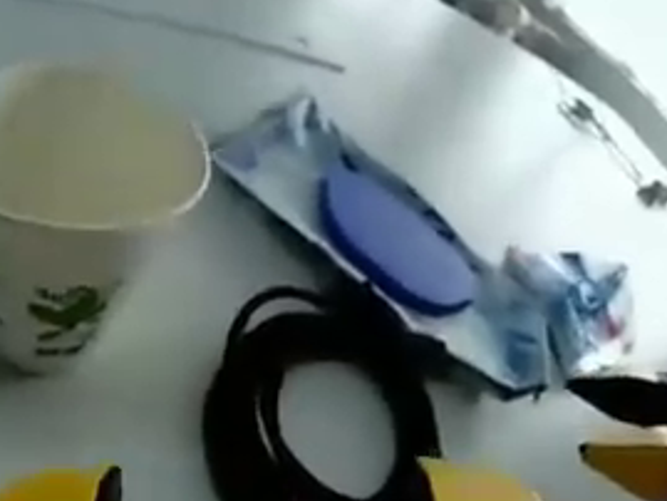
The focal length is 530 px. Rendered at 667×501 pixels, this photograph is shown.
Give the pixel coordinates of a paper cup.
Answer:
(63, 207)

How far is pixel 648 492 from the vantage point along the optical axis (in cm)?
16.4

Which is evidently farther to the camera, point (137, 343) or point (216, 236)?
point (216, 236)

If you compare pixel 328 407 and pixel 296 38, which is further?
pixel 296 38

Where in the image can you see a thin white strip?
(174, 26)

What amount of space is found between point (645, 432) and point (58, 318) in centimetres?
21.8

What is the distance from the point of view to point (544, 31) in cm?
207.5

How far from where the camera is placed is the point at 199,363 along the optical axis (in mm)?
191

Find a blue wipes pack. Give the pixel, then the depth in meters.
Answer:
(571, 311), 0.320 meters

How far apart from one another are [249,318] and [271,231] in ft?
0.200

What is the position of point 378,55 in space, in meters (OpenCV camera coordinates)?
(0.054, -0.215, 0.557)

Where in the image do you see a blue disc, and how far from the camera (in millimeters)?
[385,231], 292 millimeters

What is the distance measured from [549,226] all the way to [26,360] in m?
0.461

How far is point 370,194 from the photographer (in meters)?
0.311

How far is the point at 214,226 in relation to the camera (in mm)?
244

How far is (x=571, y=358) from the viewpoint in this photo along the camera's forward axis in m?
0.317

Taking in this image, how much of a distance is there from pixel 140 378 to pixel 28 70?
110mm

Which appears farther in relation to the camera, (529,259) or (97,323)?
(529,259)

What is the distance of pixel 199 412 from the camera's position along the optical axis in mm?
176

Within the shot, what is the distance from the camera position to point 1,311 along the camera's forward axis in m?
0.121

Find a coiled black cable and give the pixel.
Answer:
(311, 430)

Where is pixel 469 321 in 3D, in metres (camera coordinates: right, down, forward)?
(0.077, 0.039, 0.285)
